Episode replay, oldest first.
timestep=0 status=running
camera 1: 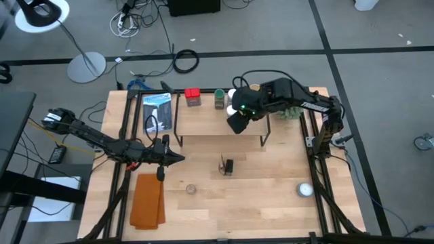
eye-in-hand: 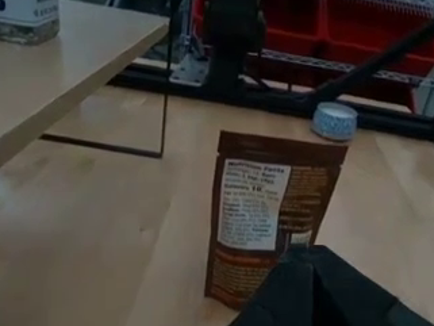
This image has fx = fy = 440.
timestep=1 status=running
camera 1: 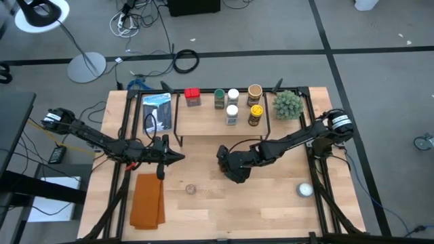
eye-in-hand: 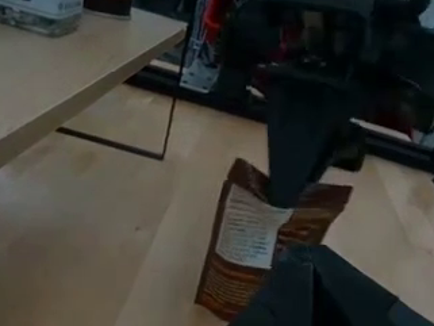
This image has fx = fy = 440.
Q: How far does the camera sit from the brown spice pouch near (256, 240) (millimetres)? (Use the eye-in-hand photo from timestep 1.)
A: 287
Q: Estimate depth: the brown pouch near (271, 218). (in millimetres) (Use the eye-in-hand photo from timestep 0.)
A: 285
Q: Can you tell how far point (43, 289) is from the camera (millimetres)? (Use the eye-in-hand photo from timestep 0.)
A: 301
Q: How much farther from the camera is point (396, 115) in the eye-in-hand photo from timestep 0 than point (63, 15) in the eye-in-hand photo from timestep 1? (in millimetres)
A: 430
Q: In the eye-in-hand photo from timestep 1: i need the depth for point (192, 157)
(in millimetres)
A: 527
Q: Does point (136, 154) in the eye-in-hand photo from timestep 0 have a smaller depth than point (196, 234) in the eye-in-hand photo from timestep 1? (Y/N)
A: N
